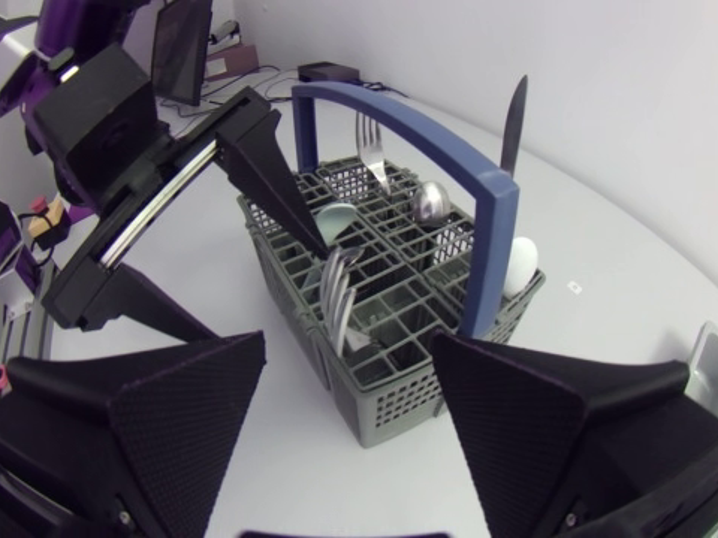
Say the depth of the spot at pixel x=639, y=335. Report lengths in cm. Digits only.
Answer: 28.9
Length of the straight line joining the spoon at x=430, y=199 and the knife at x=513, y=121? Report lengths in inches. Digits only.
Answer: 3.2
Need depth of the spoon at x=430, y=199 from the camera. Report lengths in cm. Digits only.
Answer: 23.6
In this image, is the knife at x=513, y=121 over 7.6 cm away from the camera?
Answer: yes
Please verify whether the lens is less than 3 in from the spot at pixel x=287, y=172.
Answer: no
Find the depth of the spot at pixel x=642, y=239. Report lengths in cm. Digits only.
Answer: 40.5
